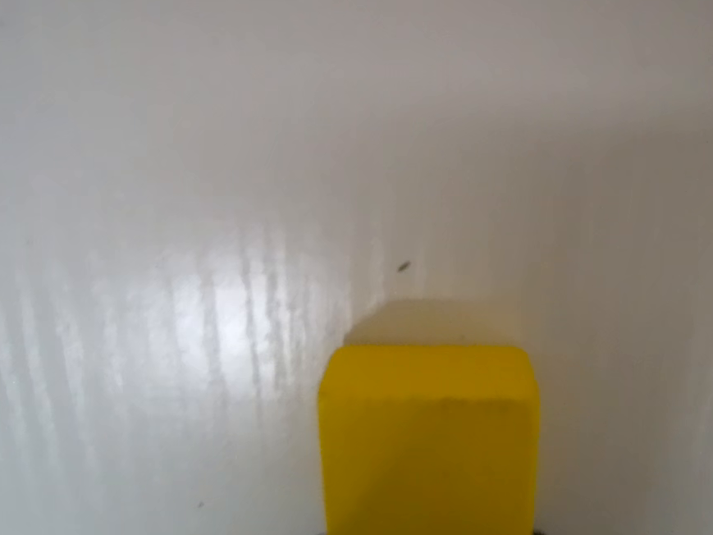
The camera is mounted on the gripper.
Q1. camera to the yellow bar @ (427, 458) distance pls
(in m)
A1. 0.075 m or so.

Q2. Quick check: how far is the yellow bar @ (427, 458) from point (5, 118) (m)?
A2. About 0.075 m.

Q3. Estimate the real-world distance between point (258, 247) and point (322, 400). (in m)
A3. roughly 0.026 m

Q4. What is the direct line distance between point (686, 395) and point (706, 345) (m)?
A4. That's roughly 0.009 m.

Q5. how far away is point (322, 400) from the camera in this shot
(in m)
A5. 0.074 m, roughly.

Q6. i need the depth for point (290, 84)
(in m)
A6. 0.080 m.

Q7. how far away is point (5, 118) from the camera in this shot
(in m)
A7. That's 0.086 m.

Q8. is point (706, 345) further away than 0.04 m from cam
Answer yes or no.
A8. yes

